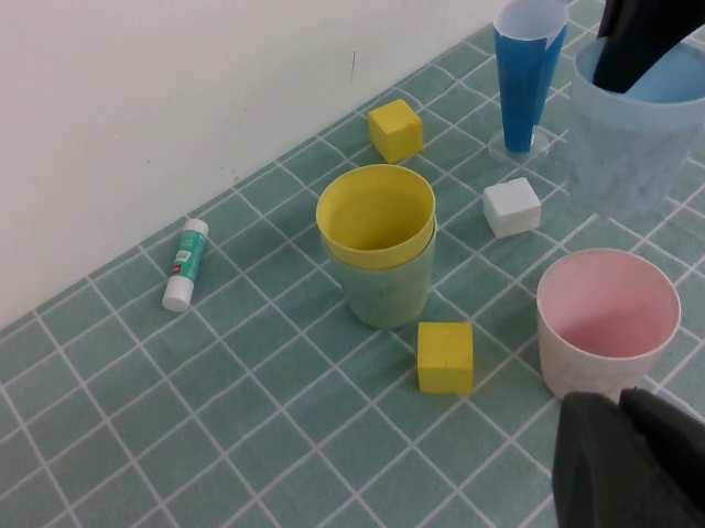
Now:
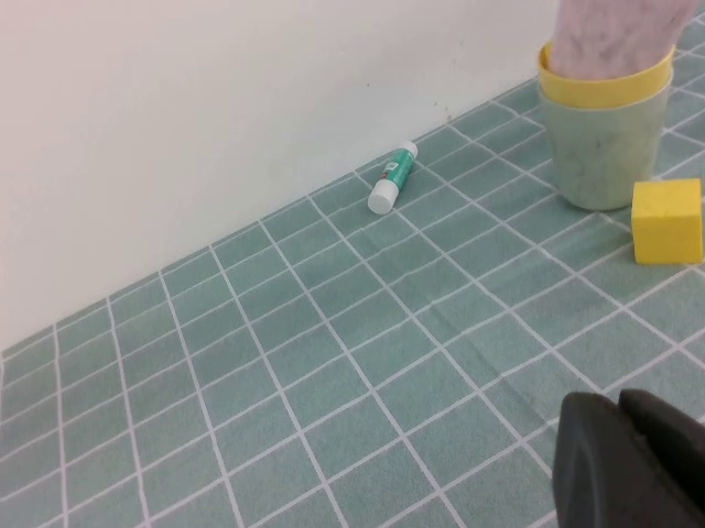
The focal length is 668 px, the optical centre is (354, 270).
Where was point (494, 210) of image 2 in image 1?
[292, 314]
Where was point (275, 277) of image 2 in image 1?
[66, 398]
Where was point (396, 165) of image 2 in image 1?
[188, 255]
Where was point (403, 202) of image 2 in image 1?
[200, 297]
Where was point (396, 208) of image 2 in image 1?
[192, 305]
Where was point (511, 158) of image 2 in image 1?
[303, 245]
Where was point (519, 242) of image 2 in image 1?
[318, 359]
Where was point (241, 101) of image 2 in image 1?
[2, 202]
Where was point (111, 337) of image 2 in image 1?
out of view
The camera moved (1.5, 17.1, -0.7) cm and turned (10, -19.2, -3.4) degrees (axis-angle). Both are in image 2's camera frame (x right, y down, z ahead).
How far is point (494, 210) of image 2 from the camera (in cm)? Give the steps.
Same point in image 1: (292, 314)
Lens distortion: small
Without the rotation = (292, 314) rotated by (-10, 19.2, 3.4) degrees = (515, 440)
Shift in y = 440 − 210 = 230 px
Pixels from centre = 440 − 270 = 170 px
Depth = (focal length × move down − pixels from centre × move ahead) / shift = (668 × 17.1 − 170 × (-0.7)) / 230 = (11422.8 − (-119)) / 230 = 11541.8 / 230 = 50.2 cm
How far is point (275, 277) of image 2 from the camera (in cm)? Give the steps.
Same point in image 1: (66, 398)
Lens distortion: small
Without the rotation = (66, 398) rotated by (-10, 19.2, 3.4) degrees = (289, 498)
Shift in y = 498 − 277 = 221 px
Pixels from centre = 498 − 270 = 228 px
Depth = (focal length × move down − pixels from centre × move ahead) / shift = (668 × 17.1 − 228 × (-0.7)) / 221 = (11422.8 − (-159.6)) / 221 = 11582.4 / 221 = 52.4 cm
